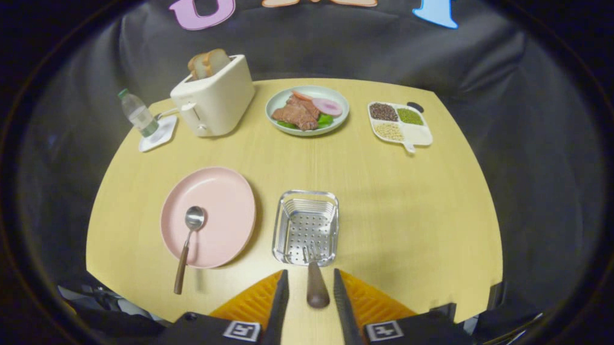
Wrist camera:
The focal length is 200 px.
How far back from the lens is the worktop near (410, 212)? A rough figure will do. 32 centimetres.
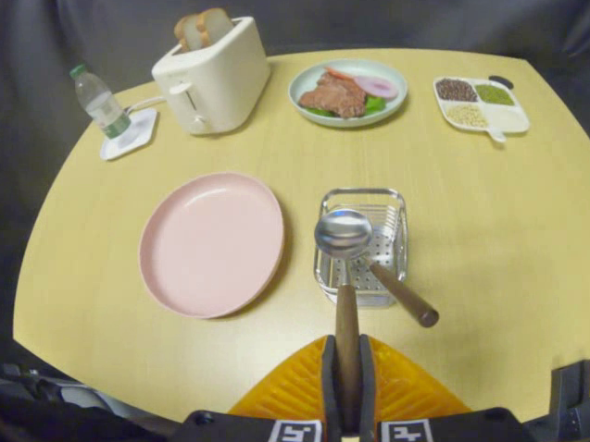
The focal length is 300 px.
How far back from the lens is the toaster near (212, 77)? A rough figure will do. 39 centimetres.
